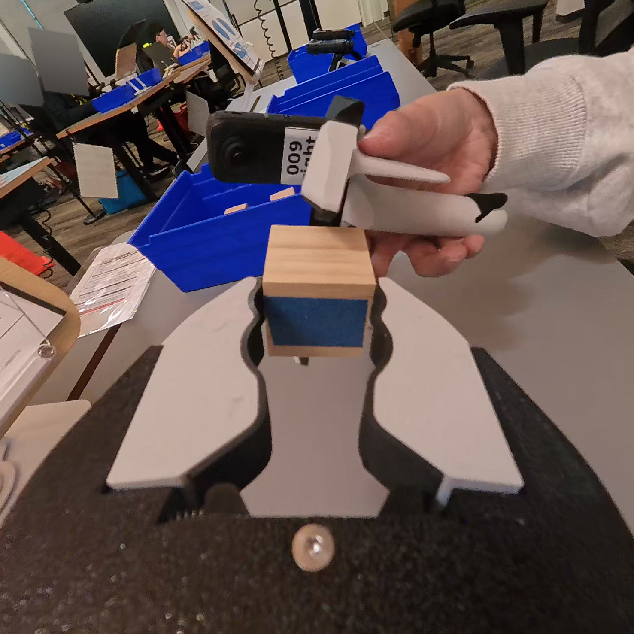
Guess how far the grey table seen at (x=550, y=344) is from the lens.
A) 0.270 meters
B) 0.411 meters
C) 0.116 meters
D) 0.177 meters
A

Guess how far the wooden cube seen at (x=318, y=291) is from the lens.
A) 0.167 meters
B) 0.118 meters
B

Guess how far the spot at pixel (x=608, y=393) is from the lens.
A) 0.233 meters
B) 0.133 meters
A

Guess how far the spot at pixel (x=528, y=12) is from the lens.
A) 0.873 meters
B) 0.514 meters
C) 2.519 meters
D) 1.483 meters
A

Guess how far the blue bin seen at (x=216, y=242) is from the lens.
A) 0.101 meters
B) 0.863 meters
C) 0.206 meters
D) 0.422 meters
D

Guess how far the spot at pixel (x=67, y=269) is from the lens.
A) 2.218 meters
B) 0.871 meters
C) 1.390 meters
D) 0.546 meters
A

